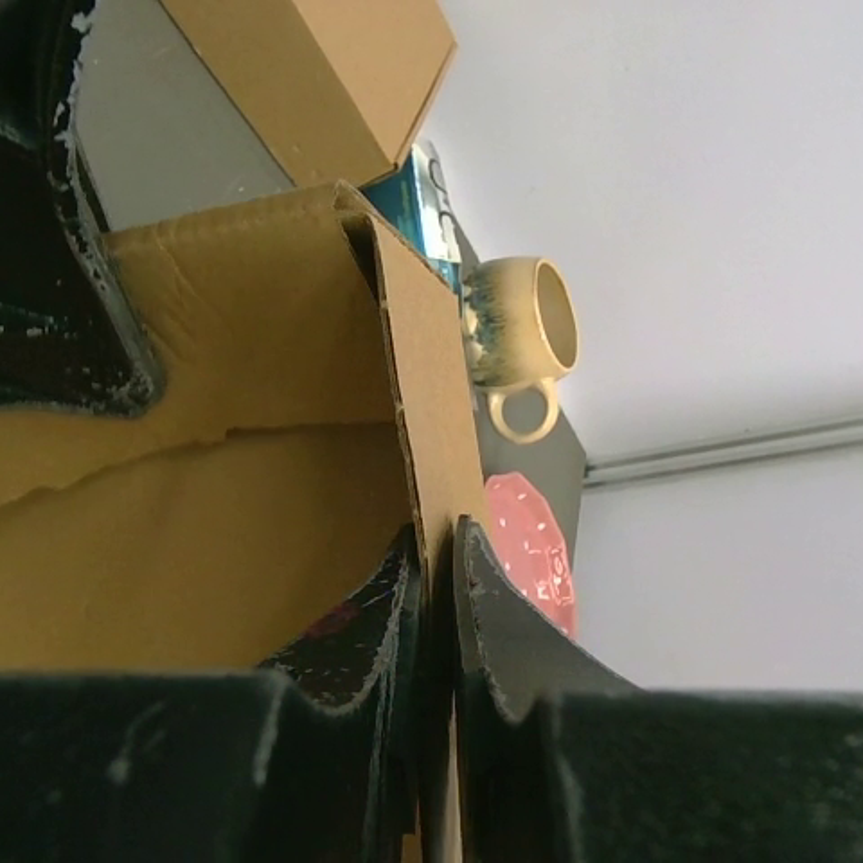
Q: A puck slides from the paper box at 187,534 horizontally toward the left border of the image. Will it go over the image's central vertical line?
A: No
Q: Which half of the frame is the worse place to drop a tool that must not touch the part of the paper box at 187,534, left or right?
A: Left
